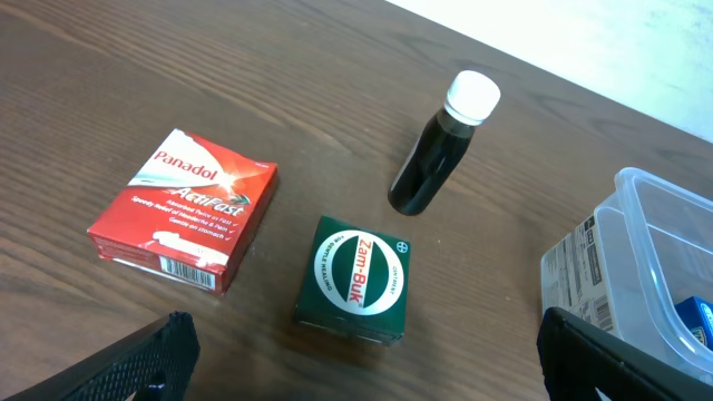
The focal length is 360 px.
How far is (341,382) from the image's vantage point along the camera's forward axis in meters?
0.199

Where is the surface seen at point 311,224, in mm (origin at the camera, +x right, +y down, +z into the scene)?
(-33, 16, 257)

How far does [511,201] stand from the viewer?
337 millimetres

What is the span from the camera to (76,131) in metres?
0.247

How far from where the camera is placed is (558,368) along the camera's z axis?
8.6 cm

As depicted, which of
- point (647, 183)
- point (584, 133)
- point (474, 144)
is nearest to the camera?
point (647, 183)

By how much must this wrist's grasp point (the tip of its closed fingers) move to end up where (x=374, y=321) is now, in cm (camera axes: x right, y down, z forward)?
(1.0, 3.3, 10.6)

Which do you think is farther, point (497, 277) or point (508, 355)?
point (497, 277)

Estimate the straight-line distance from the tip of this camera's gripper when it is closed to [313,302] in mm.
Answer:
108

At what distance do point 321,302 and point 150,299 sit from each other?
9.4cm

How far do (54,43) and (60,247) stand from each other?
19.7 cm

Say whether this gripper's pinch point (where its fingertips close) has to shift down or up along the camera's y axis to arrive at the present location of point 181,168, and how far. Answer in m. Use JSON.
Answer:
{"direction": "up", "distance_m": 0.053}

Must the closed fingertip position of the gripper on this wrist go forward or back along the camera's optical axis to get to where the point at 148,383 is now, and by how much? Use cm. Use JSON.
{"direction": "back", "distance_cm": 1.9}

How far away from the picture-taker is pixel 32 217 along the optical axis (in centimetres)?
20.5

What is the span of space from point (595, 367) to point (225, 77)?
0.337 m

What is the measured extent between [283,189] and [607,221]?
8.79 inches

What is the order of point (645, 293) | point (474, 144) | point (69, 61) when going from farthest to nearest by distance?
point (474, 144)
point (69, 61)
point (645, 293)

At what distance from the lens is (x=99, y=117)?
0.260m

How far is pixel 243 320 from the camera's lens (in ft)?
0.671

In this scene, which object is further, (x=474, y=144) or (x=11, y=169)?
(x=474, y=144)

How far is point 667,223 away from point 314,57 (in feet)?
1.135

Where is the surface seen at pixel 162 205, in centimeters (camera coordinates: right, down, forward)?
(-10.9, 0.2, 20.0)

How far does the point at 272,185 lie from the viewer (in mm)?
244

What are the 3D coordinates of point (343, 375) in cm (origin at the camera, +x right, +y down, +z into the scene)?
(-0.8, 9.8, 20.2)

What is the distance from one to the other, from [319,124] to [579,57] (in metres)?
0.437

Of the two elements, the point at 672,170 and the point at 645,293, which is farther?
the point at 672,170

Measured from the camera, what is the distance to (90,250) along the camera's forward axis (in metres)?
0.203
